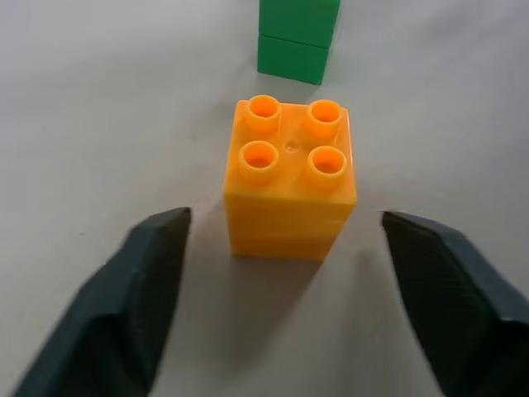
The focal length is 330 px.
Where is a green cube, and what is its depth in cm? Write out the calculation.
Position in the image: (283, 58)
Endpoints: (258, 53), (325, 67)
Size in the image = sqrt((325 - 258)^2 + (67 - 53)^2) = 68 px
Real size ≈ 3.2 cm
Distance from the camera = focal length * real size / size in the image = 330 * 3.2 / 68 = 15.5 cm
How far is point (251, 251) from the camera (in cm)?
10.3
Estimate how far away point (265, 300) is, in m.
0.100
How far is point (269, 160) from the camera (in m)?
0.083
